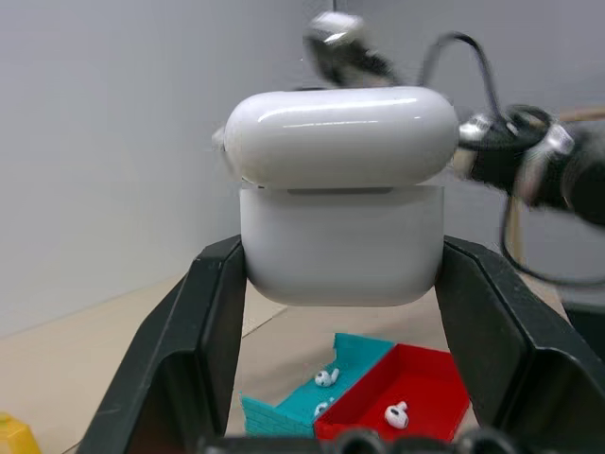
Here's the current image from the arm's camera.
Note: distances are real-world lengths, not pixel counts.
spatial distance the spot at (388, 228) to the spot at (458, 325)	2.6 cm.
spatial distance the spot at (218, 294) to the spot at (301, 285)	2.5 cm.
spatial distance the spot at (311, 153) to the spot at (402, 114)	1.9 cm.
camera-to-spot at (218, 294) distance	7.1 cm.
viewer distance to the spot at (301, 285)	9.0 cm.
